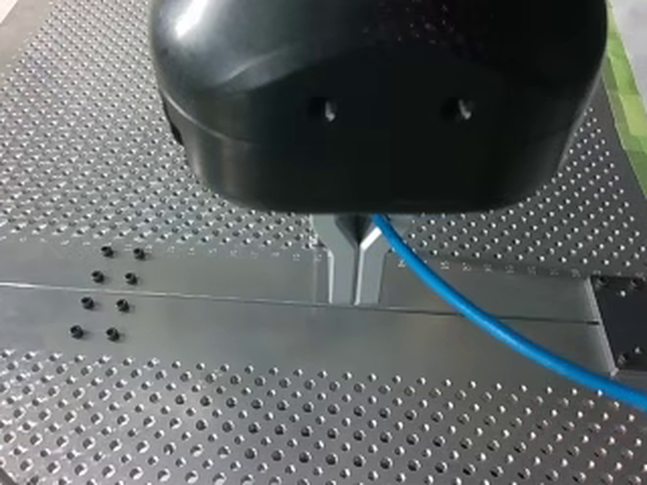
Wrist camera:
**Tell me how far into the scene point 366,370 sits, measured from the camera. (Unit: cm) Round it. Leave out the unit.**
50

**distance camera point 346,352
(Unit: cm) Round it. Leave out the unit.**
51

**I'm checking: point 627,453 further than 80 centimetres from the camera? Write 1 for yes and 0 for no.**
0

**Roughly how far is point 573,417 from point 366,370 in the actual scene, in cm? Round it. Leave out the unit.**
16

